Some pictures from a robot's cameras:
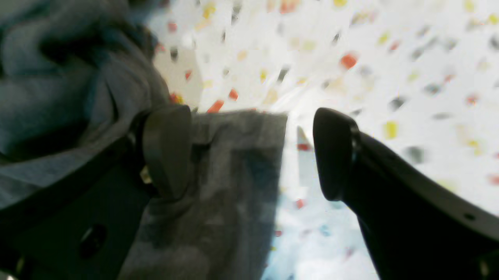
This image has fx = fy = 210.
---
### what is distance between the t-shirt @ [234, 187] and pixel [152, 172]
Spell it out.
Nine centimetres.

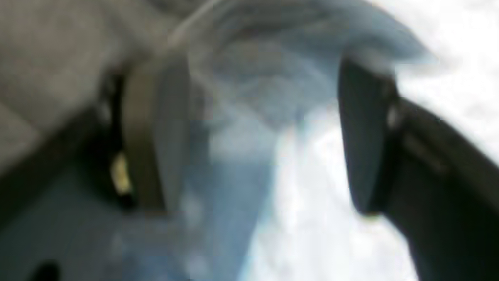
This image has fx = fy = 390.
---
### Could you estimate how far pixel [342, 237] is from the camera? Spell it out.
Twenty-four centimetres.

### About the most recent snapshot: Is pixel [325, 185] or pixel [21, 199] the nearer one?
Pixel [21, 199].

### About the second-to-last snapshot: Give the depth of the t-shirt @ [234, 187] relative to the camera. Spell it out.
Sixteen centimetres.

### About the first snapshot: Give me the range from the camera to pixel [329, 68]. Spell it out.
Sixteen centimetres.

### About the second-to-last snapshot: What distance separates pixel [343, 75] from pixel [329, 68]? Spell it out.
One centimetre.

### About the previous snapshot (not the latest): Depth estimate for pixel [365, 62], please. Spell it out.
Fifteen centimetres.

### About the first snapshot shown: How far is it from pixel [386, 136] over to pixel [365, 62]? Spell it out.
Six centimetres.

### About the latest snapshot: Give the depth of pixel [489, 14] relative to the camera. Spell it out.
Twenty-three centimetres.

